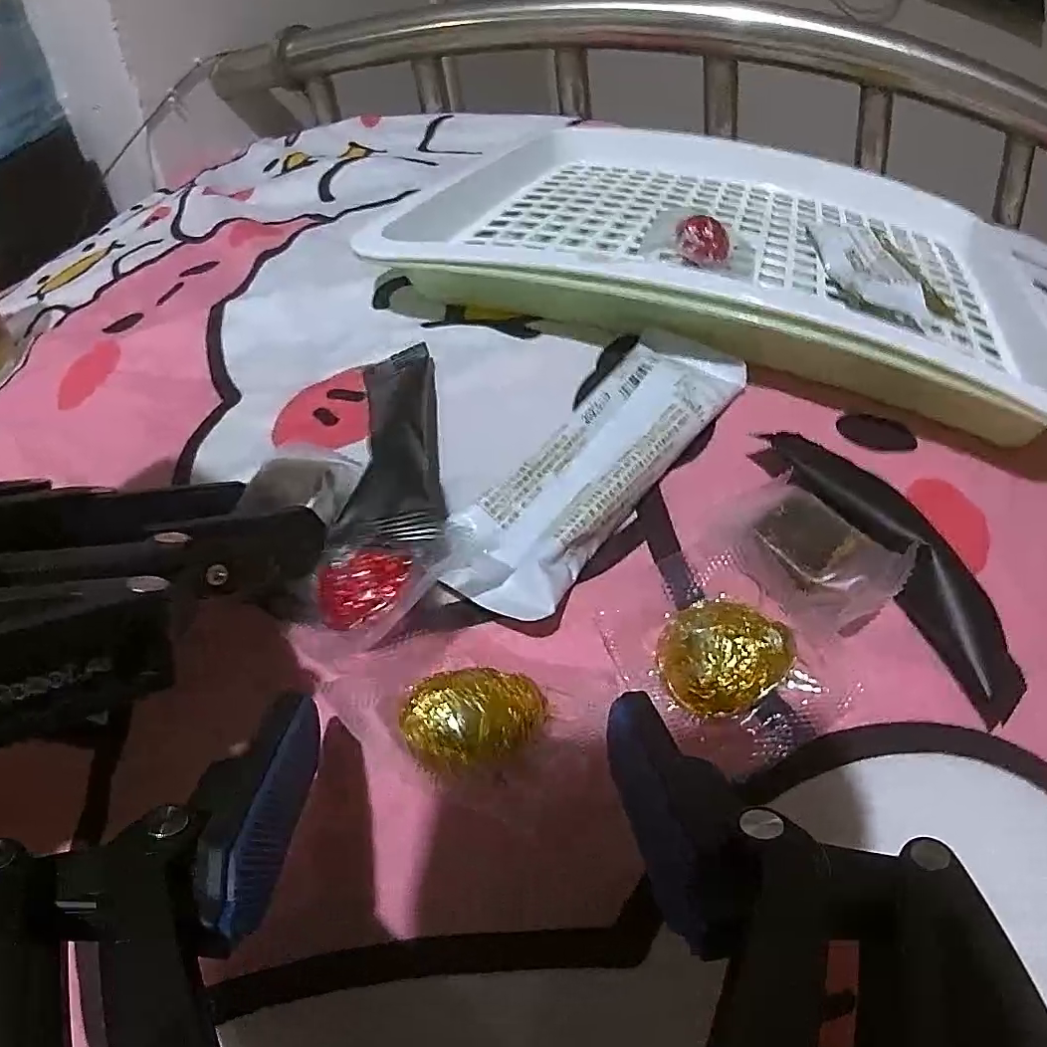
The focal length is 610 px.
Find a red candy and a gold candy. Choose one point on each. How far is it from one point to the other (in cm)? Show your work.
Red candy: pixel (358, 583), depth ≈ 13.7 cm
Gold candy: pixel (723, 655), depth ≈ 11.6 cm
Gap in the image plane ≈ 7.8 cm
Depth gap = 13.7 − 11.6 = 2.1 cm
Total distance = √(gap in the image plane² + depth gap²) = √(7.8² + 2.1²) = 8.1 cm
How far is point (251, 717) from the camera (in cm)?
13.8
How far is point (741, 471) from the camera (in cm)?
16.9
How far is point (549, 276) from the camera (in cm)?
19.5
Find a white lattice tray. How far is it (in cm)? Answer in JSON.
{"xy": [540, 233], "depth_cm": 27.0}
